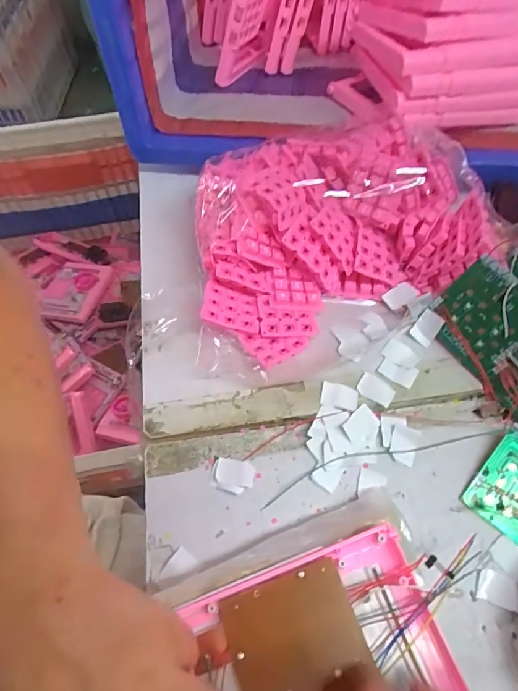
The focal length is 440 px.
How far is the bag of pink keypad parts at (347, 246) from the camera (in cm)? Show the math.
Opposite edges: (201, 308), (482, 183)
Actual span ~ 27.6 cm
Span in the image = sqrt((482 - 201)**2 + (308 - 183)**2) = 308 px
Distance = focal length * actual span / span in the image = 440 * 27.6 / 308 = 39.4 cm
